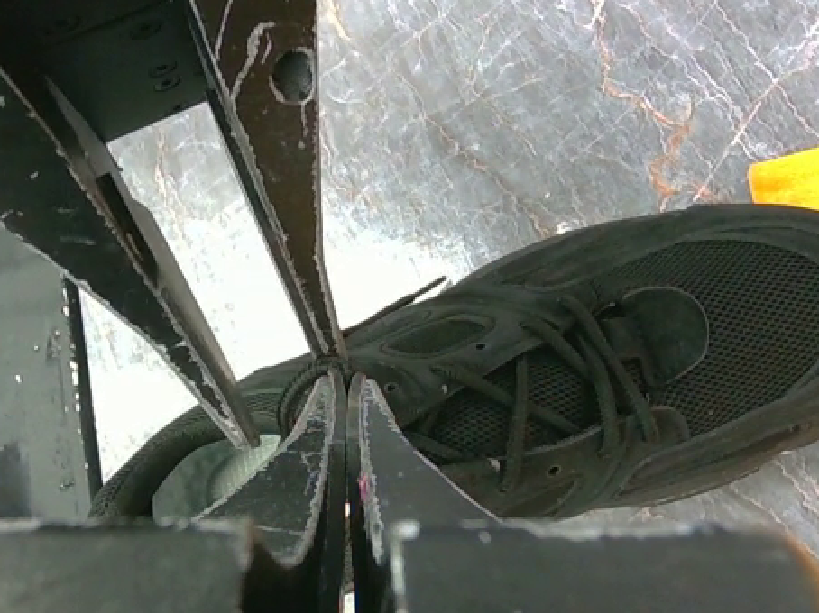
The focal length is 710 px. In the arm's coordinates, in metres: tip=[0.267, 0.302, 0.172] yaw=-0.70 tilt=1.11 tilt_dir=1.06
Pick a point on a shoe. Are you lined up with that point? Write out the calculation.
Shoe: pixel (634, 361)
Where the gripper would land, going straight down: (421, 413)
Error right in the image ≈ 0.059 m
Error up in the image ≈ 0.016 m
Image right, in the arm's axes = (cos(yaw), sin(yaw)) = (cos(-0.70), sin(-0.70)) = (0.765, -0.644)
Image up, in the arm's axes = (-sin(yaw), cos(yaw)) = (0.644, 0.765)
Move = error right * image right + error up * image up = 0.059 * (0.765, -0.644) + 0.016 * (0.644, 0.765) = (0.055, -0.026) m
New position = tip + move = (0.267, 0.302) + (0.055, -0.026) = (0.322, 0.276) m
Distance to move = sqrt(0.055^2 + (-0.026)^2) = 0.061 m
Lined up (within 0.02 m)? 0.061 >= 0.02, so no
